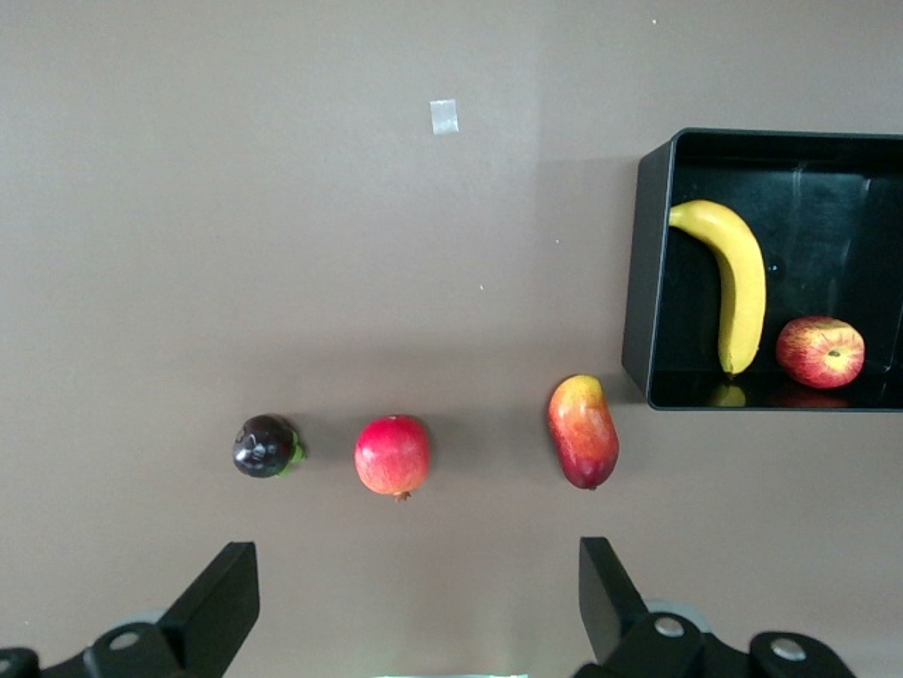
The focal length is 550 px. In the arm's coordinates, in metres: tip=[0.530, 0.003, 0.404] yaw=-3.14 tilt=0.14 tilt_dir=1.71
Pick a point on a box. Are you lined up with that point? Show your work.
Box: pixel (644, 283)
Spot straight below the gripper: (437, 314)
Offset right in the picture ≈ 0.194 m
Offset up in the picture ≈ 0.035 m
Picture right, in the arm's axes = (cos(yaw), sin(yaw)) = (cos(-3.14), sin(-3.14)) = (-1.000, -0.002)
Picture up, in the arm's axes = (-sin(yaw), cos(yaw)) = (0.002, -1.000)
Move = offset right · picture right + offset up · picture up = 0.194 · (-1.000, -0.002) + 0.035 · (0.002, -1.000) = (-0.194, -0.035) m
Goal = tip + move = (0.530, 0.003) + (-0.194, -0.035) = (0.336, -0.032) m
Length of the move = √((-0.194)² + (-0.035)²) = 0.197 m
Lined up (within 0.02 m)? 0.197 ≥ 0.02, so no
